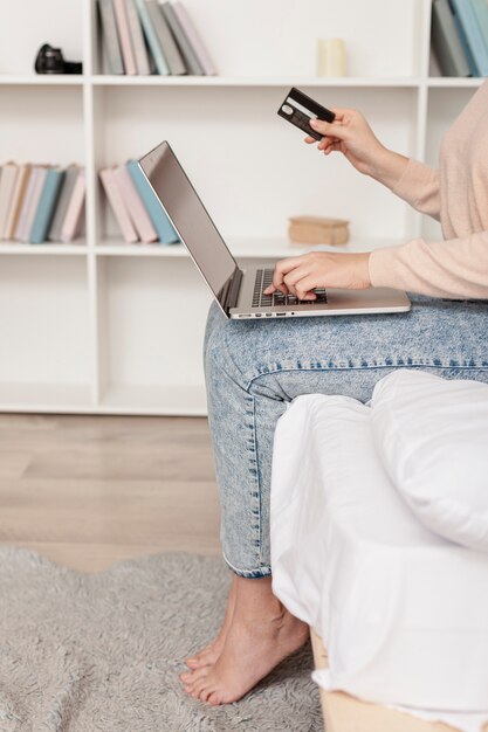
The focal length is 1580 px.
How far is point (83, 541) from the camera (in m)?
2.536
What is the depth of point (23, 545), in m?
2.515
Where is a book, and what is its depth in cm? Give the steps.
Position in the image: (152, 206)
Edge pixels: (129, 160), (172, 243)
Size in pixels = √((172 − 129)² + (243 − 160)²) = 93 px
Actual size ≈ 19.3 cm
Distance = focal length × actual size ÷ size in pixels = 1580 × 19.3 ÷ 93 = 327.9 cm
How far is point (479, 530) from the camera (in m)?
1.477
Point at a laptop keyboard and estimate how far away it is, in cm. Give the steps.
Position in the image: (277, 295)
Edge pixels: (254, 288), (325, 302)
Size in pixels = √((325 − 254)² + (302 − 288)²) = 72 px
Actual size ≈ 9.2 cm
Distance = focal length × actual size ÷ size in pixels = 1580 × 9.2 ÷ 72 = 201.9 cm
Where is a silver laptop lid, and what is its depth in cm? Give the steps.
Position in the image: (190, 218)
Edge pixels: (152, 150), (226, 294)
Size in pixels = √((226 − 152)² + (294 − 150)²) = 162 px
Actual size ≈ 21.7 cm
Distance = focal length × actual size ÷ size in pixels = 1580 × 21.7 ÷ 162 = 211.6 cm
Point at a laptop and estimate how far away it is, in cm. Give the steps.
Position in the image: (225, 266)
Edge pixels: (138, 163), (405, 310)
Size in pixels = √((405 − 138)² + (310 − 163)²) = 305 px
Actual size ≈ 40.1 cm
Distance = focal length × actual size ÷ size in pixels = 1580 × 40.1 ÷ 305 = 207.7 cm
